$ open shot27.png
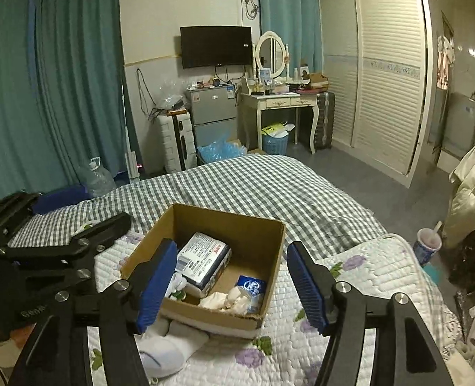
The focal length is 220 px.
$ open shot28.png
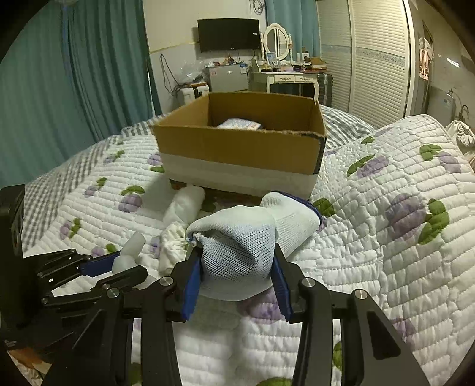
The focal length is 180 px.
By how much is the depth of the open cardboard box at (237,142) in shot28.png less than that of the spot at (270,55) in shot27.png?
5.8 ft.

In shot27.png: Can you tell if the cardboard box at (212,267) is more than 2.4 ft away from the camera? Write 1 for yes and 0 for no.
0

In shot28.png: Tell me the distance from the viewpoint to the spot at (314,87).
5.9 ft.

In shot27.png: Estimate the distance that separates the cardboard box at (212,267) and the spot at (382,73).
7.4 ft.

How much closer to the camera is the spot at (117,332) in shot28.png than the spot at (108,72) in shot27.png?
4.8 ft.

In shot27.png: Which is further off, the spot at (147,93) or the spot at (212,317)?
The spot at (147,93).

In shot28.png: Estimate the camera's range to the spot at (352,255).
0.4 ft.

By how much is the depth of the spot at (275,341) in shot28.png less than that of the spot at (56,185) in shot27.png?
4.7 ft.

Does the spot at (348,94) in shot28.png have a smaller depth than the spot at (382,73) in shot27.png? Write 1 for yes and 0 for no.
0

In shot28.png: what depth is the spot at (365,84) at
4.7 ft.

